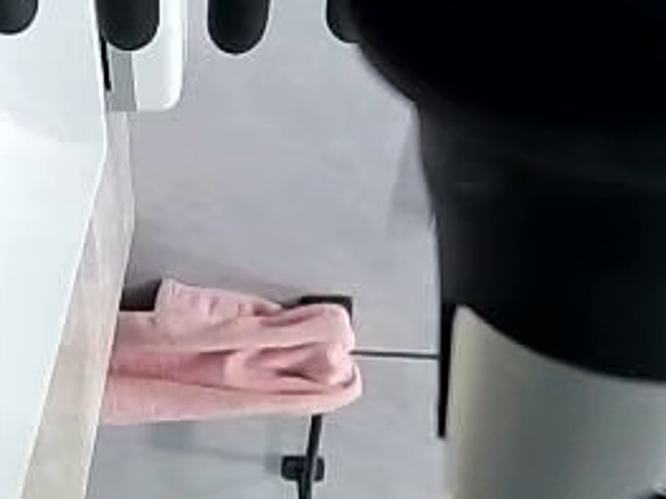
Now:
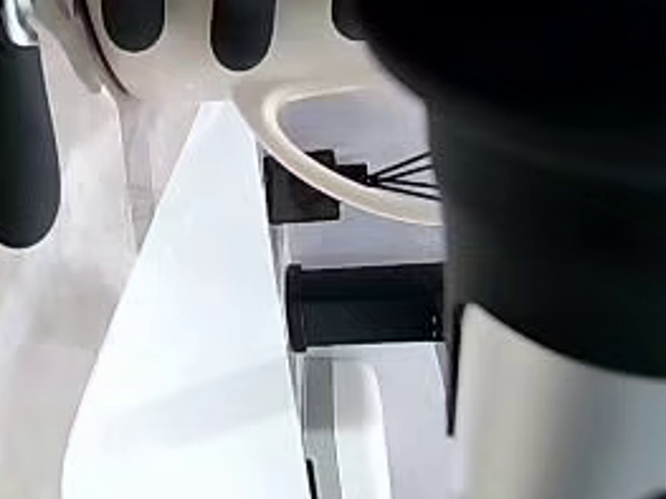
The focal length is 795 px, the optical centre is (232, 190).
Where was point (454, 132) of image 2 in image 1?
on the gripper
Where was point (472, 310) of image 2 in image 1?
on the gripper
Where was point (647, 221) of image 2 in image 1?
on the gripper
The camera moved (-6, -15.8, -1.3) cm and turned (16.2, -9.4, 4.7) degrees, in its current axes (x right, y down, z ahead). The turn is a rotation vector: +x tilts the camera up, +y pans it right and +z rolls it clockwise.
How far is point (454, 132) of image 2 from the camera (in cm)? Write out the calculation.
Match in image 1: it moves with the camera, so can't triangulate
Estimated depth ~ 7.7 cm
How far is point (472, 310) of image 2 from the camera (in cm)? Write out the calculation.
Match in image 1: it moves with the camera, so can't triangulate
Estimated depth ~ 9.3 cm
